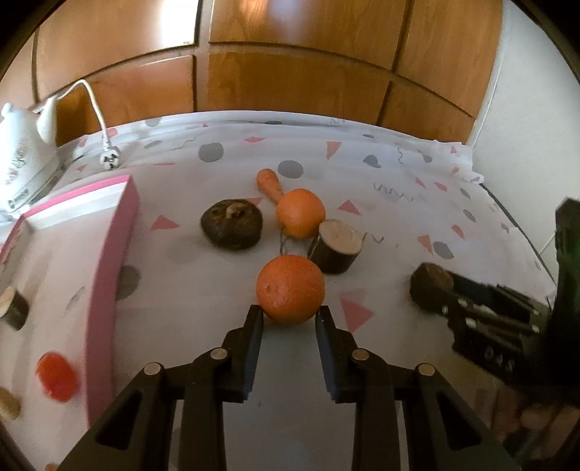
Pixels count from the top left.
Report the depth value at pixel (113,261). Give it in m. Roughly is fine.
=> The camera is 0.12 m from pixel (113,261).
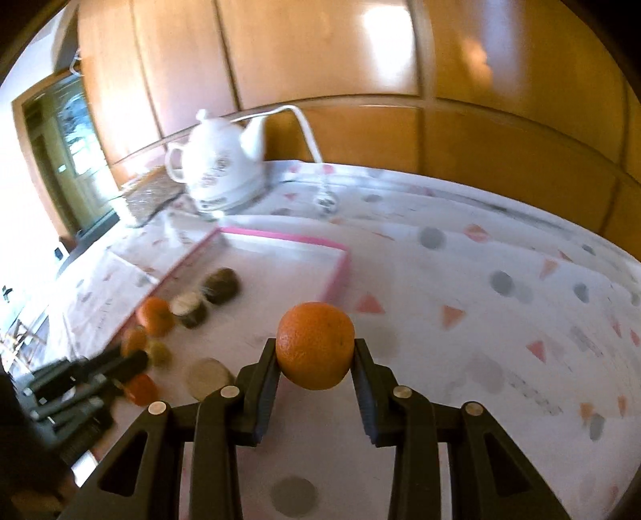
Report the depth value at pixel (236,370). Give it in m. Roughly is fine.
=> The camera is 0.19 m from pixel (236,370).
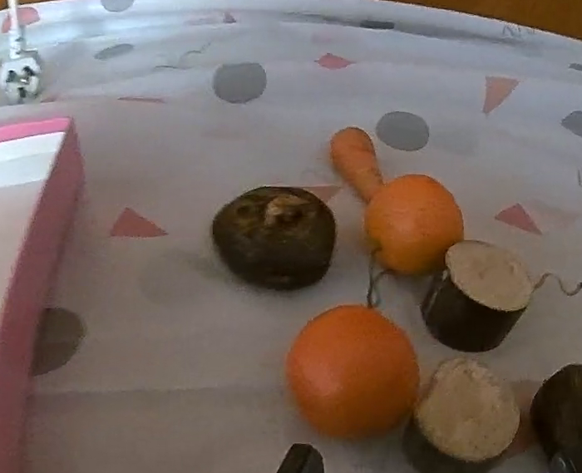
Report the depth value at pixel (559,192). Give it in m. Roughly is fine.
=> The camera is 0.26 m from pixel (559,192).
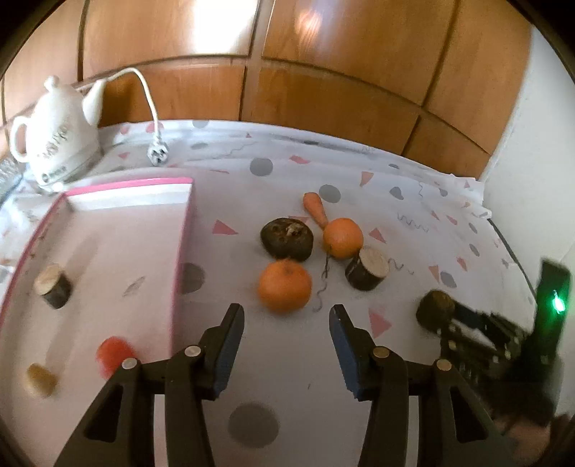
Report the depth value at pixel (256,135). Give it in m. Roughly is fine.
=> The camera is 0.37 m from pixel (256,135).
